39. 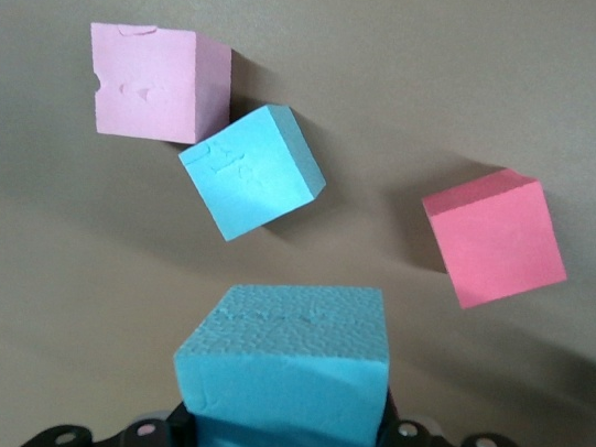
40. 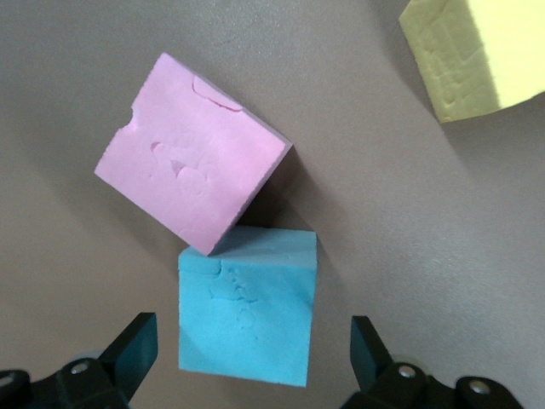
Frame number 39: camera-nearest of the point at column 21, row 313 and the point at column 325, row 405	the point at column 325, row 405
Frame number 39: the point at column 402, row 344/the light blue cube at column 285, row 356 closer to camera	the light blue cube at column 285, row 356
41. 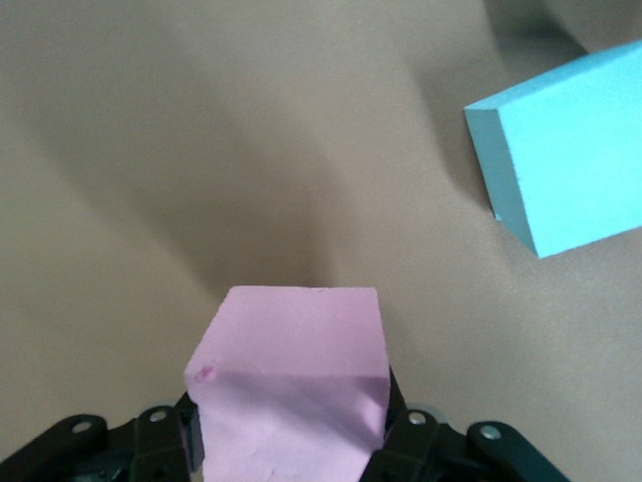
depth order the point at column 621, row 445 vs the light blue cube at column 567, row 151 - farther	the point at column 621, row 445
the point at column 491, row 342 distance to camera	22.8 cm
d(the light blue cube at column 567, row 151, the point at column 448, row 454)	10.9 cm
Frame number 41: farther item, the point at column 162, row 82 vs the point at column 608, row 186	the point at column 162, row 82
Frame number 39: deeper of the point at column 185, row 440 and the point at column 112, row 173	the point at column 112, row 173
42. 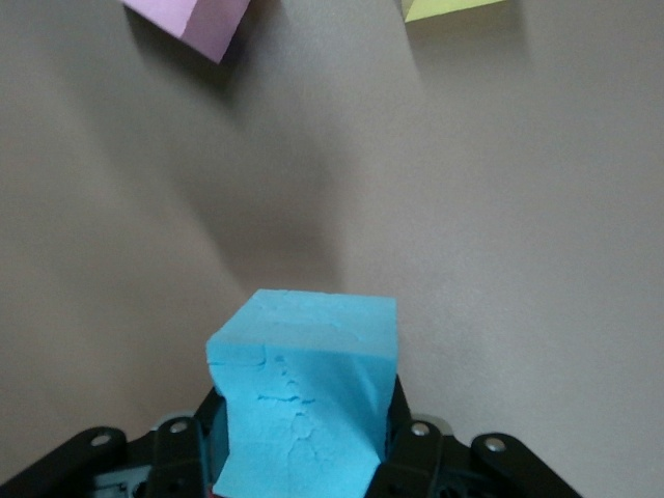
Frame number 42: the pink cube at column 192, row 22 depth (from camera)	17.6 cm
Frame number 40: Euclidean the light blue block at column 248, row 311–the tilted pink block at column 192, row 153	7.3 cm
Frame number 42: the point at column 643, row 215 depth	24.2 cm
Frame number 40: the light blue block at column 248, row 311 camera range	14.8 cm
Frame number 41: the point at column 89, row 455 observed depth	9.9 cm
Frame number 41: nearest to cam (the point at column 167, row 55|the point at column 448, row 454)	the point at column 448, row 454
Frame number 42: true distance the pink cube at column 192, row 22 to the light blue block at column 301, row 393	16.3 cm
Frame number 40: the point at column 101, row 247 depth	21.6 cm
